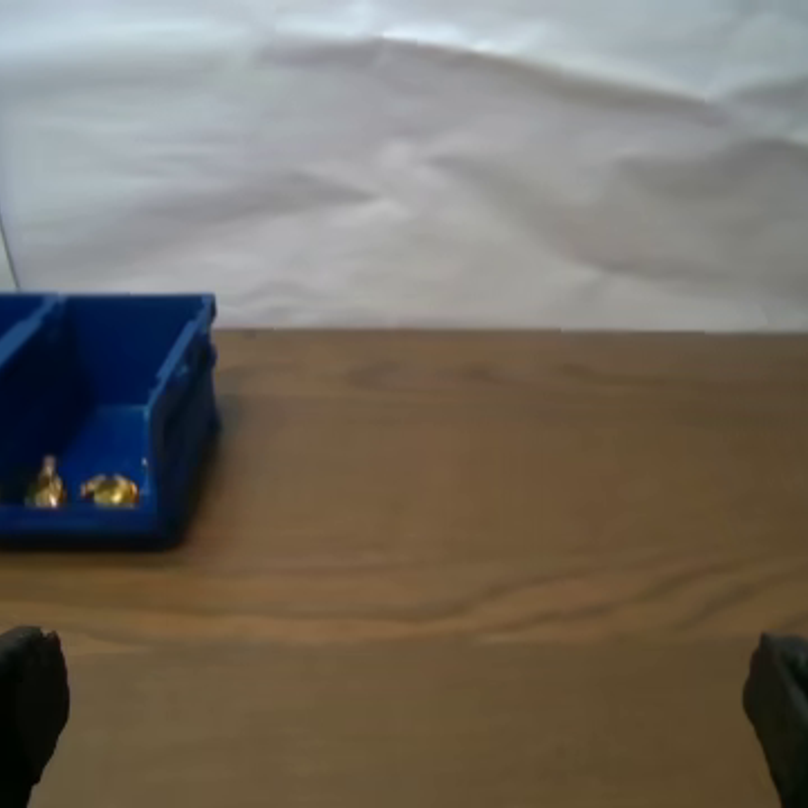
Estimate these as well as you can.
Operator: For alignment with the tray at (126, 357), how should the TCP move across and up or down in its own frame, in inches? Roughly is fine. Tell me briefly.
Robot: Go 8 inches left and 5 inches down.
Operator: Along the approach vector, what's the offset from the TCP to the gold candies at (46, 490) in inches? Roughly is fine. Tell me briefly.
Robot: Around 10 inches forward.
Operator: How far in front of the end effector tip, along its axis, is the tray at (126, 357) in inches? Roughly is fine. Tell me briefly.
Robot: I'd say 14 inches.
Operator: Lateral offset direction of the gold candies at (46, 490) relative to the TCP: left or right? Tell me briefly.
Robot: Left, I think.
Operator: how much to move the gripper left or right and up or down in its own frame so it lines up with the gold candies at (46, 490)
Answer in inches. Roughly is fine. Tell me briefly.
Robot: Move 8 inches left and 6 inches down.
